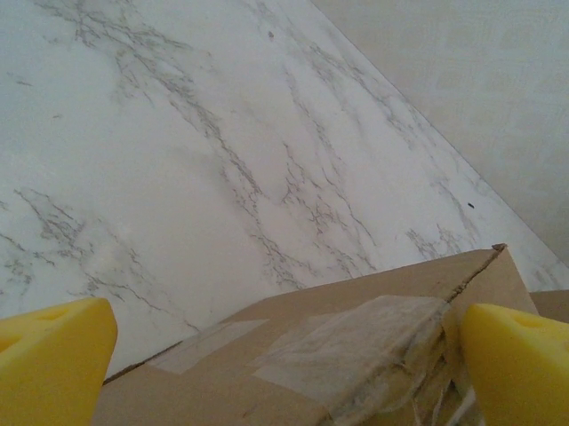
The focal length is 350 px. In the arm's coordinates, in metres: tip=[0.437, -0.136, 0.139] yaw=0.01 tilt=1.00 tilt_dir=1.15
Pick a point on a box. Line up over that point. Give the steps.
Box: at (360, 351)
Going straight down, the gripper lands at: (161, 328)
Gap right in the picture ≈ 0.008 m
Gap up in the picture ≈ -0.007 m
Picture right, in the arm's axes = (cos(yaw), sin(yaw)) = (cos(0.01), sin(0.01)) = (1.000, 0.010)
Picture up, in the arm's axes = (-sin(yaw), cos(yaw)) = (-0.010, 1.000)
Move = gap right × picture right + gap up × picture up = 0.008 × (1.000, 0.010) + (-0.007) × (-0.010, 1.000) = (0.008, -0.007) m
Goal = tip + move = (0.437, -0.136) + (0.008, -0.007) = (0.445, -0.143) m
Length of the move = √(0.008² + (-0.007)²) = 0.011 m
Lined up before moving (within 0.02 m)? 0.011 < 0.02, so yes
